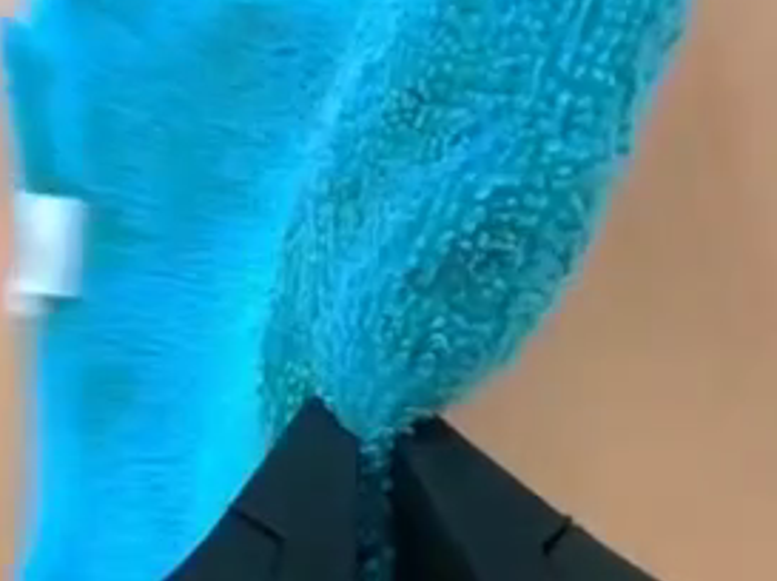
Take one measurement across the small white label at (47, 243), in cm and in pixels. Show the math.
Physical size ≈ 2.5 cm
Endpoints: (41, 311), (52, 197)
Size in pixels = sqrt((52 - 41)^2 + (311 - 197)^2) = 115 px
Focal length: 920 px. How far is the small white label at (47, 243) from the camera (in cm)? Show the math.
Distance from the camera = focal length * physical size / size in pixels = 920 * 2.5 / 115 = 20.0 cm
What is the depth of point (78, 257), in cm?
19.2
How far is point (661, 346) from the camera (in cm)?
19.3
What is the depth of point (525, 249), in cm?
10.3
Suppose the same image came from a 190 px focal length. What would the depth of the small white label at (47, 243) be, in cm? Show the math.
Distance from the camera = focal length * physical size / size in pixels = 190 * 2.5 / 115 = 4.1 cm
